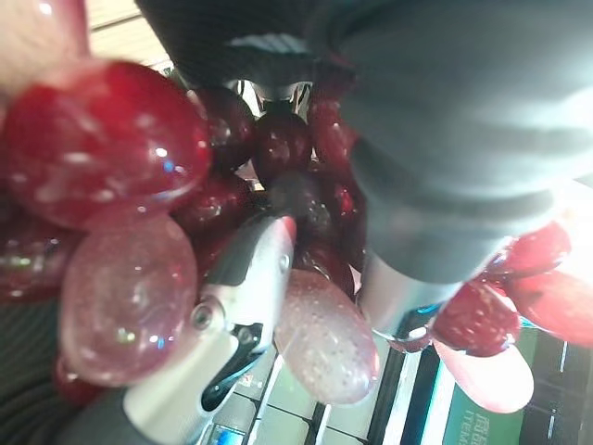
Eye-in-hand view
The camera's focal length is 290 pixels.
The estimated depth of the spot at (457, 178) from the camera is 2.0 in.
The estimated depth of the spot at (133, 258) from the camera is 2.5 in.
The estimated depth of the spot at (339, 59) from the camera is 2.1 in.
